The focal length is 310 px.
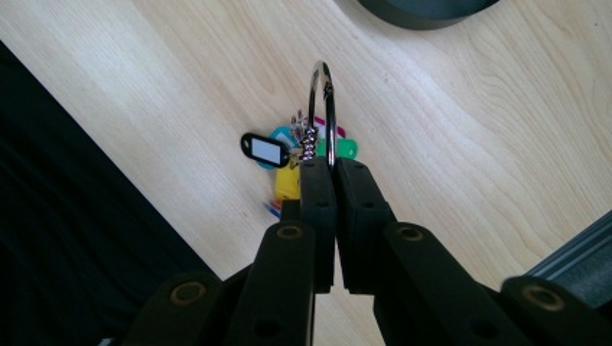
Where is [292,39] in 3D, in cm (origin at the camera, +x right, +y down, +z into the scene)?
(-1.0, -10.4, 24.1)

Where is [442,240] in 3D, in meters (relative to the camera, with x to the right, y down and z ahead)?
(0.125, 0.060, 0.284)

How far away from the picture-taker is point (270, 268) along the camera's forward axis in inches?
2.48

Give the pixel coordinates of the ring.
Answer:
(322, 108)

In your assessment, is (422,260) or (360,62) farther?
(360,62)

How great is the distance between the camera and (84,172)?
24.8 centimetres

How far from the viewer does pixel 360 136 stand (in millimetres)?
260

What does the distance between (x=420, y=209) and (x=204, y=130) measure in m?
0.196

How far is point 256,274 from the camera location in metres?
0.061

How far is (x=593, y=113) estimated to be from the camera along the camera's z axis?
0.276 m

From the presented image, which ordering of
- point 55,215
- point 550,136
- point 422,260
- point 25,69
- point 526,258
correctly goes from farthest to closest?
point 526,258 → point 550,136 → point 55,215 → point 25,69 → point 422,260

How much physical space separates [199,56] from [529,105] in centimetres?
27.7

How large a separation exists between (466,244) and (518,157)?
9.0 cm

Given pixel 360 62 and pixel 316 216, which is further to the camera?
pixel 360 62

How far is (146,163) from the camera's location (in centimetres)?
24.8

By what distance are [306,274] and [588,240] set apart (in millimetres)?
376

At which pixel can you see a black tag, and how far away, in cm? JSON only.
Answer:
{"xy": [266, 152], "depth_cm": 24.0}

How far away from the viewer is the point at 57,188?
0.248 meters

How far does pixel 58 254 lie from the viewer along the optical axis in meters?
0.258
